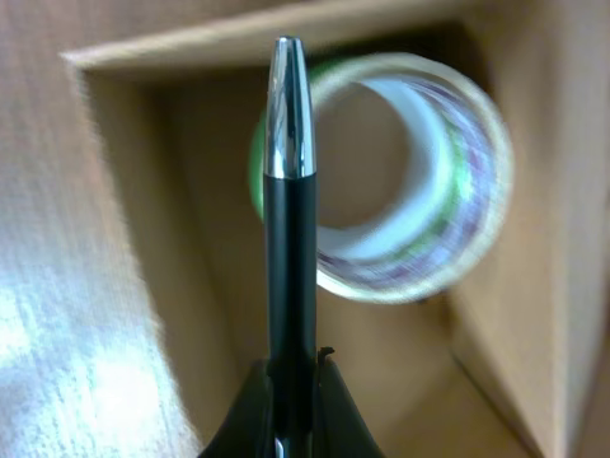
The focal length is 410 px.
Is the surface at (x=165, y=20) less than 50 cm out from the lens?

yes

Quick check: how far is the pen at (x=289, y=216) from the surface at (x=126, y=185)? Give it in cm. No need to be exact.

10 cm

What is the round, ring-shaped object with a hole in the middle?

It looks like a roll of tape.

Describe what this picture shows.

A gripper holds a black and silver pen above an open cardboard box with rolls of tape inside, on a brown wooden surface.

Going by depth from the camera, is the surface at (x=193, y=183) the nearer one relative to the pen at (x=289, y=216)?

no

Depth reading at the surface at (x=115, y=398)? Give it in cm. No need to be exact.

25 cm

